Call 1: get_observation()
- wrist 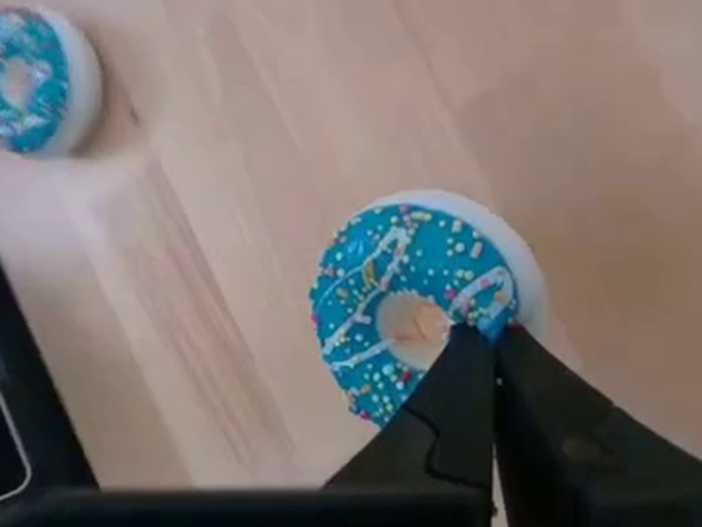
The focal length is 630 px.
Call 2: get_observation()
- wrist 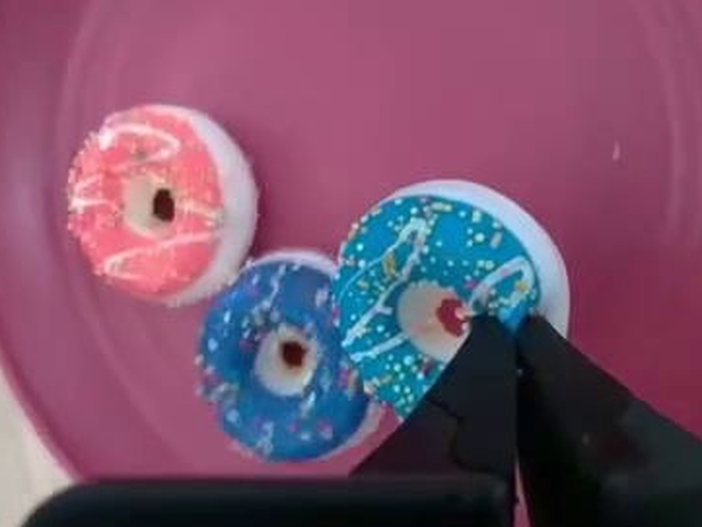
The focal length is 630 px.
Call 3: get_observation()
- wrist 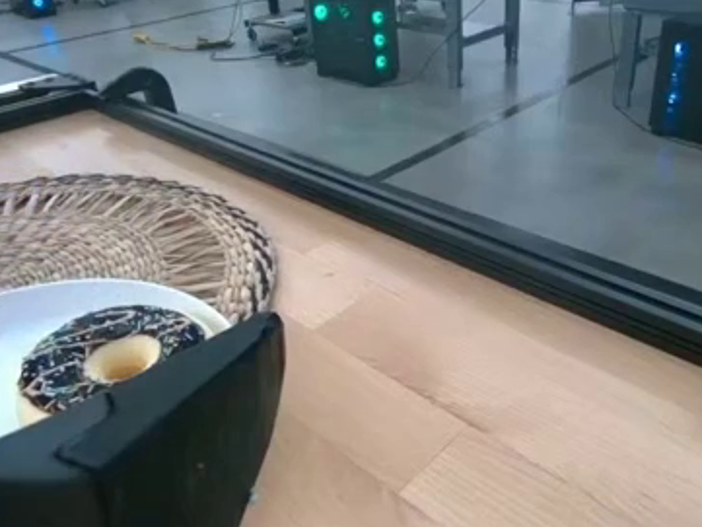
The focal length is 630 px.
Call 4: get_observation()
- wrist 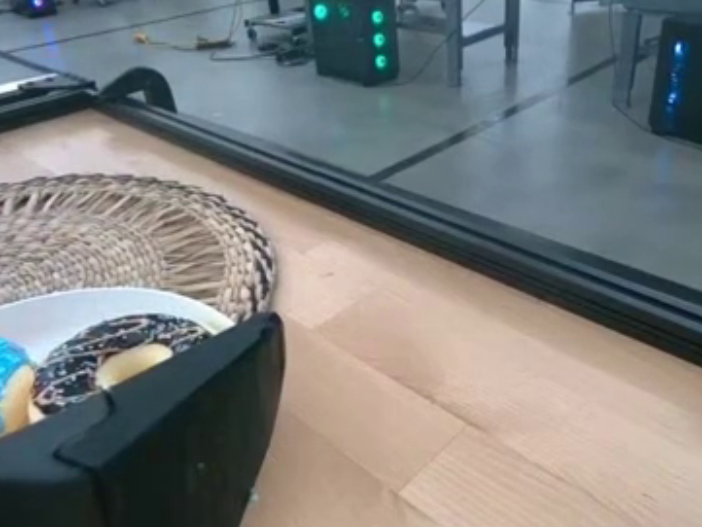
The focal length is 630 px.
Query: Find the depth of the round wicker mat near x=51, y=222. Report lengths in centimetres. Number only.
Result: 50.2
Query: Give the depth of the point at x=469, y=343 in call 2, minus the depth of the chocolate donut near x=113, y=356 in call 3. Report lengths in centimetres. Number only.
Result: -21.6
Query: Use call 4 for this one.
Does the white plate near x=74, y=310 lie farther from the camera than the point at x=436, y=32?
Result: No.
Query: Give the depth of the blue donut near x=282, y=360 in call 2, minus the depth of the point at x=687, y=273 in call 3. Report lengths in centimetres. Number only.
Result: -160.5
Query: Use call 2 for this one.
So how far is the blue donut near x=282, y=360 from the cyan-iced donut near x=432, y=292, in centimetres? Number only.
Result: 5.5
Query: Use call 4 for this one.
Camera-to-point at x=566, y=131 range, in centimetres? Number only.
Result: 276.3
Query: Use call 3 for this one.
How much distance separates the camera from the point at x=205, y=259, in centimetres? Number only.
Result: 44.6
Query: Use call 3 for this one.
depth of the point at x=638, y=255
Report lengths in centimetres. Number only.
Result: 186.1
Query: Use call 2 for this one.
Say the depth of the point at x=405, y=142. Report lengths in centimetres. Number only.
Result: 15.3
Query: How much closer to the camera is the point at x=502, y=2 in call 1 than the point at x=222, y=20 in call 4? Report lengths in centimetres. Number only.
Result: 452.1
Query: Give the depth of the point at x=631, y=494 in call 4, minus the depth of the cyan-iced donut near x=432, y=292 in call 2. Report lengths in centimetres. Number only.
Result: 13.3
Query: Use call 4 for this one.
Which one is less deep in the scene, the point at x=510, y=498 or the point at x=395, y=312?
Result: point at x=510, y=498
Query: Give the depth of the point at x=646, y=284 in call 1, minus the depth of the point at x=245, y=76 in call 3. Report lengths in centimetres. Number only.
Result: -369.0
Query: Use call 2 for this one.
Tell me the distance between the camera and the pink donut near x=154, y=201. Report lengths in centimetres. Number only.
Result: 16.4
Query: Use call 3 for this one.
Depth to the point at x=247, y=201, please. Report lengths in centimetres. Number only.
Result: 51.6
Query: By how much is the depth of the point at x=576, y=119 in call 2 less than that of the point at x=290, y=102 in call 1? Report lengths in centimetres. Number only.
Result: 5.1
